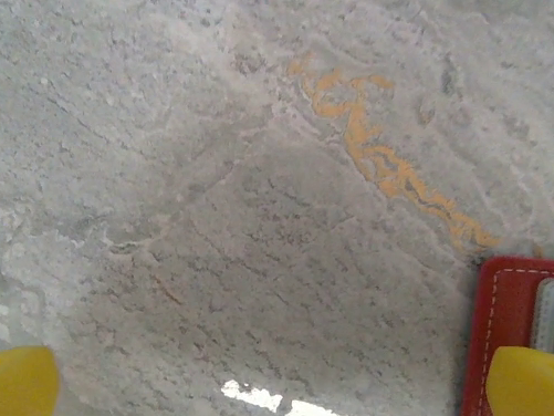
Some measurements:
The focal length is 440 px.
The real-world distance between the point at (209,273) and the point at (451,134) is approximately 7 centimeters.
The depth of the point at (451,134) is 11 centimeters.
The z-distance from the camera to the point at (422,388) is 12 centimeters.
